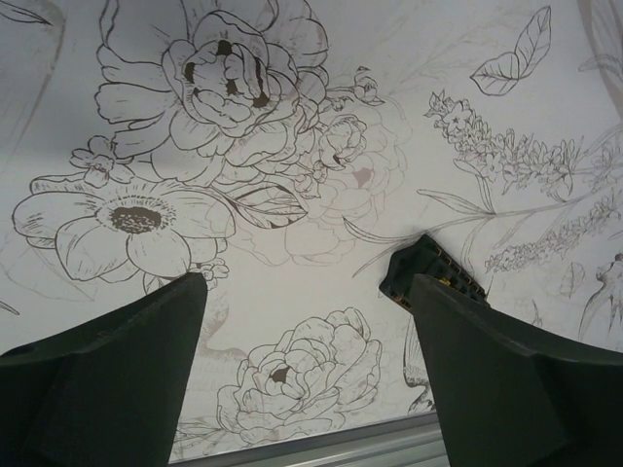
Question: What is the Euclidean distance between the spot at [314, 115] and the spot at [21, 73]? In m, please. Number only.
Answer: 0.129

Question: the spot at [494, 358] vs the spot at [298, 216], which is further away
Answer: spot at [298, 216]

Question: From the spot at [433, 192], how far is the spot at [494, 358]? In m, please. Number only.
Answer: 0.191

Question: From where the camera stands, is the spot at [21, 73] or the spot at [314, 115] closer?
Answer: spot at [21, 73]

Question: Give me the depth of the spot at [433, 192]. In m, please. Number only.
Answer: 0.260

